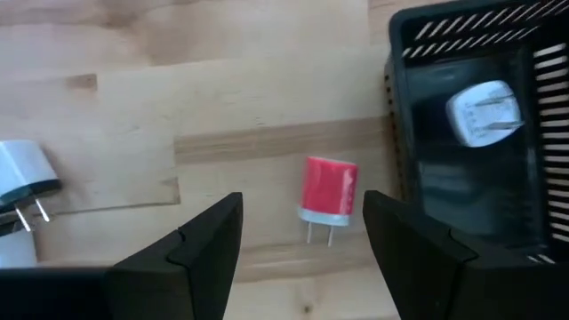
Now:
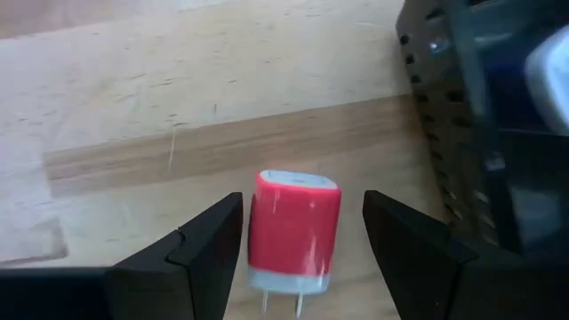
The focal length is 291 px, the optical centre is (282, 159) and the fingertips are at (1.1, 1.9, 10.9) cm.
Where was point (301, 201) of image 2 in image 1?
[336, 169]
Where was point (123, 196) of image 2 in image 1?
[221, 167]
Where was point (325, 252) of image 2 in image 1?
[349, 200]
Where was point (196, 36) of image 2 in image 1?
[273, 72]
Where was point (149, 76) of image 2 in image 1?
[243, 93]
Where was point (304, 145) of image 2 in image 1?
[332, 142]
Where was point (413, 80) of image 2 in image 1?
[390, 102]
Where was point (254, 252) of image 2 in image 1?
[305, 199]
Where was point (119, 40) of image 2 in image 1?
[227, 70]
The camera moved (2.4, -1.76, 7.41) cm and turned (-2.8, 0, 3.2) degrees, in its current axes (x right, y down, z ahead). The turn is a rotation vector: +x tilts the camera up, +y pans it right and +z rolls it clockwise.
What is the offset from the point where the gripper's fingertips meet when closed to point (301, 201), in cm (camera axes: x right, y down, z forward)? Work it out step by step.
Same point in image 1: (336, 169)
Lens distortion: small
With the camera's turn undone = (336, 169) rotated by (2.8, 0, -3.2) degrees = (336, 152)
Parallax in y = 152 - 201 = -49 px
Pixels from centre = 152 - 159 = -7 px
Depth = (focal length * move down - pixels from centre * move ahead) / parallax = (291 * (-1.76) - (-7) * 7.41) / (-49) = (-512.16 - (-51.87)) / (-49) = -460.29 / (-49) = 9.4 cm
Right of the camera = (x - centre x) * depth / focal length = (301 - 282) * 9.4 / 291 = 0.6 cm
Down from the camera = (y - centre y) * depth / focal length = (201 - 159) * 9.4 / 291 = 1.4 cm
From the fingertips = (right, down, depth) - fingertips = (0.6, 1.4, 9.4) - (1.1, 1.9, 10.9) = (-0.5, -0.5, -1.5) cm
Between the fingers? yes
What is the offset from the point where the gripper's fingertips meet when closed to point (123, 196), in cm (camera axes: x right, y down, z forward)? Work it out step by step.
Same point in image 1: (221, 167)
Lens distortion: small
With the camera's turn undone = (221, 167) rotated by (2.8, 0, -3.2) degrees = (221, 156)
Parallax in x = 221 - 123 = 98 px
Pixels from centre = 221 - 282 = -61 px
Depth = (focal length * move right - pixels from centre * move ahead) / parallax = (291 * 2.4 - (-61) * 7.41) / 98 = (698.4 - (-452.01)) / 98 = 1150.41 / 98 = 11.7 cm
Right of the camera = (x - centre x) * depth / focal length = (123 - 282) * 11.7 / 291 = -6.4 cm
Down from the camera = (y - centre y) * depth / focal length = (196 - 159) * 11.7 / 291 = 1.5 cm
From the fingertips = (right, down, depth) - fingertips = (-6.4, 1.5, 11.7) - (1.1, 1.9, 10.9) = (-7.5, -0.4, 0.8) cm
Between the fingers? no
